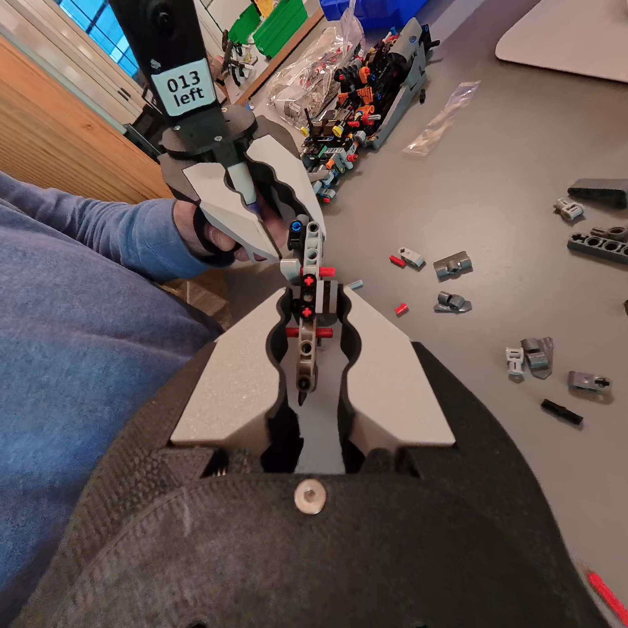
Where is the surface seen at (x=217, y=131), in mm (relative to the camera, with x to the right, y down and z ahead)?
(-72, -135, 195)

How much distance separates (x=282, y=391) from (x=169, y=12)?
224 mm

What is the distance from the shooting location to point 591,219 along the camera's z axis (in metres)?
0.165

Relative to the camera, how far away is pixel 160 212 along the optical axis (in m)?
0.290

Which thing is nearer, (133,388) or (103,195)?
(133,388)

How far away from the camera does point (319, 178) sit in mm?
289

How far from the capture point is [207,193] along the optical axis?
0.544ft

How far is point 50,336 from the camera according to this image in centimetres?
20.0

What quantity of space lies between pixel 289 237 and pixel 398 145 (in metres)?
0.235

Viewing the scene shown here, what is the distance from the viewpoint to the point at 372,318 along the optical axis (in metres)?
0.106

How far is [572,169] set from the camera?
0.599 feet

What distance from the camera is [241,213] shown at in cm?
15.4

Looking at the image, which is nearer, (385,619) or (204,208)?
(385,619)

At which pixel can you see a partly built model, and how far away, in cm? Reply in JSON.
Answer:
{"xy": [374, 102], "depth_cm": 31.6}

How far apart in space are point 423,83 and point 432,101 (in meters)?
0.043

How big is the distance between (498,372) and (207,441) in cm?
17.1

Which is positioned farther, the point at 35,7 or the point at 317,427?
the point at 35,7

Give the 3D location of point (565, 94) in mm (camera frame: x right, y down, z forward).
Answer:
(197, -172, 206)
